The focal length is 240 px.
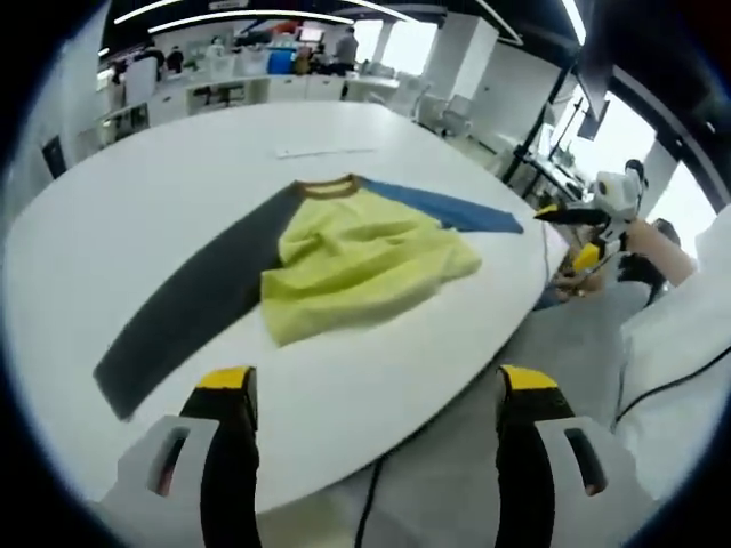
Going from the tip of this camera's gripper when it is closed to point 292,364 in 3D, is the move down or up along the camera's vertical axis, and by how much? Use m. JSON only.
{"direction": "down", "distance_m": 0.050}

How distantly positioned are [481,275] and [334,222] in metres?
0.265

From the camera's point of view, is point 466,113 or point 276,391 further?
point 466,113

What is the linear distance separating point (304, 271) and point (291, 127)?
58.3 cm

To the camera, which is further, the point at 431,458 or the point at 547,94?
the point at 547,94

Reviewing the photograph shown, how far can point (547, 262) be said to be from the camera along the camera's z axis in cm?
50.4

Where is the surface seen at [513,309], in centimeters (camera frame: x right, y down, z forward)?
(23.5, 7.2, 36.3)

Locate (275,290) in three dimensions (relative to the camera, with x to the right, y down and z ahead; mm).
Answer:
(-114, 26, 261)

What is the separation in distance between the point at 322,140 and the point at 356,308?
53.8 cm

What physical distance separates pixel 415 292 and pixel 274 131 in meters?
0.624

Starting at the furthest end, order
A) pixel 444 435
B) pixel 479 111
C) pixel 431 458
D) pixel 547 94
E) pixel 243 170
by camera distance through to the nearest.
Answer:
1. pixel 479 111
2. pixel 547 94
3. pixel 243 170
4. pixel 444 435
5. pixel 431 458

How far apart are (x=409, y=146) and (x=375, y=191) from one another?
383mm

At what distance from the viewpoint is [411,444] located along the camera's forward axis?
214 millimetres

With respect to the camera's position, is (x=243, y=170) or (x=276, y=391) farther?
(x=243, y=170)

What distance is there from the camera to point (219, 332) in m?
0.221

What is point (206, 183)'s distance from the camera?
0.376 metres

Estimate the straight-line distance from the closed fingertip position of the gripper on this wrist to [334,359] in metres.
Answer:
0.135

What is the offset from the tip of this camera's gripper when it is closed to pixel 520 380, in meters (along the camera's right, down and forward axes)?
(0.068, 0.000, -0.038)

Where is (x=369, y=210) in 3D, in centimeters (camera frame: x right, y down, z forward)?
(-1.1, -10.1, 42.3)

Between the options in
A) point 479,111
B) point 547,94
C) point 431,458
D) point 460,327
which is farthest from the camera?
point 479,111

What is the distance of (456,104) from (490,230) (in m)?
3.768

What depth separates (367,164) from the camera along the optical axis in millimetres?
559

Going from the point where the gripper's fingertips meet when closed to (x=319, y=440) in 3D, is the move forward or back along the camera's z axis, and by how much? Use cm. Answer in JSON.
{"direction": "forward", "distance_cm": 5.9}

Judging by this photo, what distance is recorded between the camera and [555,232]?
2.159 feet

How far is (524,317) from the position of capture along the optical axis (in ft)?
1.189

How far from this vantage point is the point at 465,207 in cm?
54.1

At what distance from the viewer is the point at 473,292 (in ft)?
1.195
